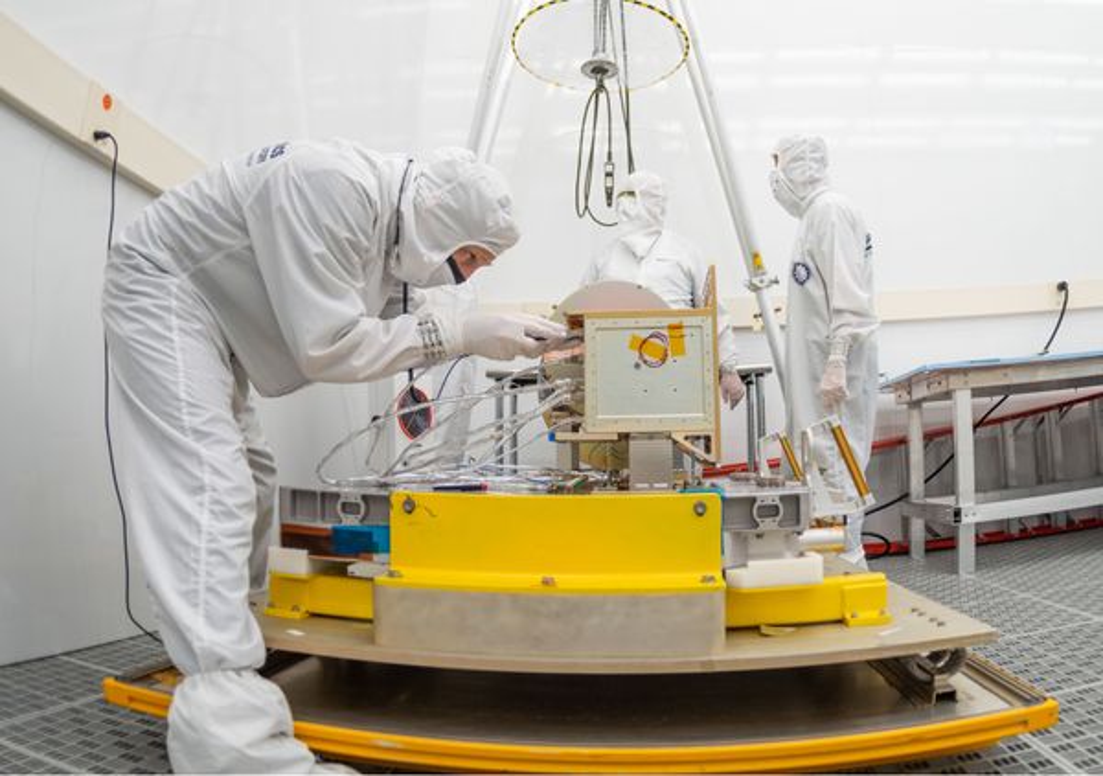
The black cable seen at <107, 394> and the white cleanroom suit seen at <274, 330>: which is further from the camera?
A) the white cleanroom suit B) the black cable
B
Before I do anything, I need to know how wide the white glove seen at <508, 335> is. Use m.
0.1 m
What's the z-distance of the white glove seen at <508, 335> from the camera?
A) 2.0 m B) 0.9 m
A
Check whether the width of the black cable seen at <107, 394> is under 0.02 m.
A) No B) Yes
B
